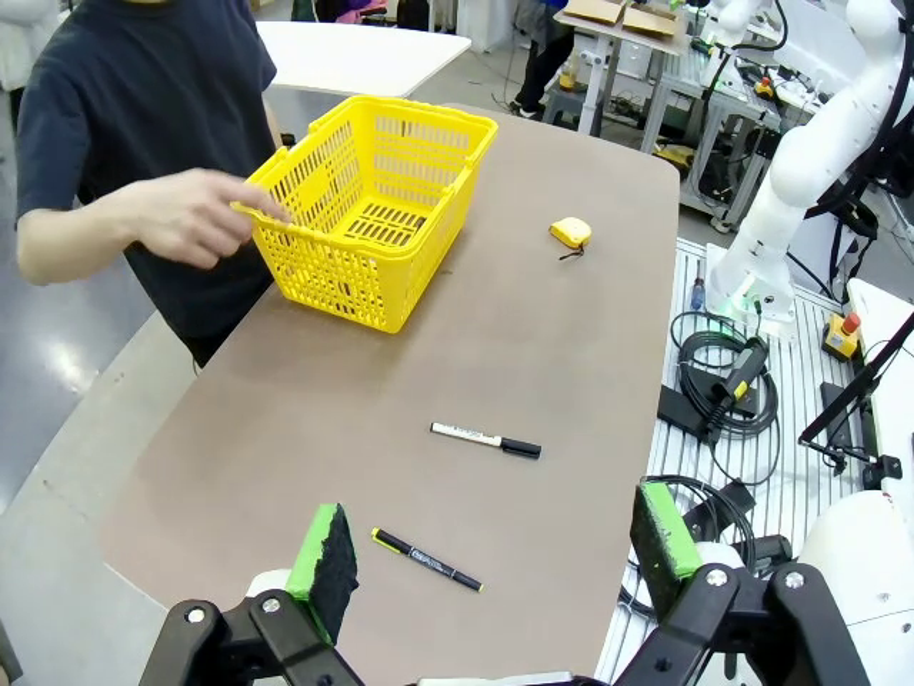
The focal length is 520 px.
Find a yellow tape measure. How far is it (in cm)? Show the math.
Location: (571, 230)
Endpoints: (557, 220), (587, 243)
Span in pixels = sqrt((587 - 557)**2 + (243 - 220)**2) = 38 px
Actual span ~ 6.5 cm
Depth = focal length * actual span / span in pixels = 520 * 6.5 / 38 = 88.9 cm
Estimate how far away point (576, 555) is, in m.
0.539
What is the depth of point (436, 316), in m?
0.742
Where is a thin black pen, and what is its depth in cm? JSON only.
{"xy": [424, 558], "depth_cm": 52.1}
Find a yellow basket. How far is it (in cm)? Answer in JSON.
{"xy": [373, 206], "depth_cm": 88.2}
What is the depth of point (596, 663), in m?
0.461
